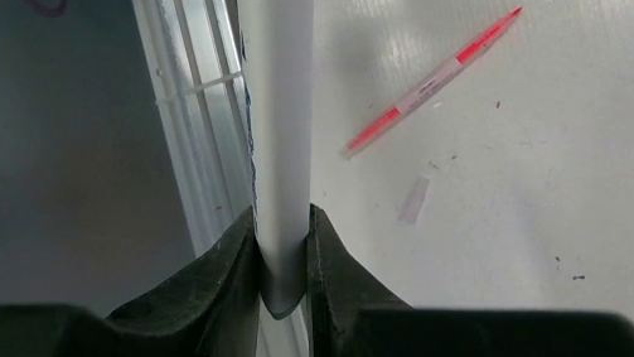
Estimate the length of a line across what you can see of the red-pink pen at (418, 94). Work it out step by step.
Physical size: about 14.4 cm
Edges: (344, 155), (519, 13)
Size in the image = sqrt((519 - 344)^2 + (155 - 13)^2) = 225 px
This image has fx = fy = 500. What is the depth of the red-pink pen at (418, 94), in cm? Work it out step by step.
Depth = focal length * physical size / size in the image = 500 * 14.4 / 225 = 32.0 cm
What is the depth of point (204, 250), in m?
0.422
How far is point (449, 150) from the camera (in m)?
0.322
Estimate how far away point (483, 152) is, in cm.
31.2
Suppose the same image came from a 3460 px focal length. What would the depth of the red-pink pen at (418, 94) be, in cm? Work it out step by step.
Depth = focal length * physical size / size in the image = 3460 * 14.4 / 225 = 221.4 cm
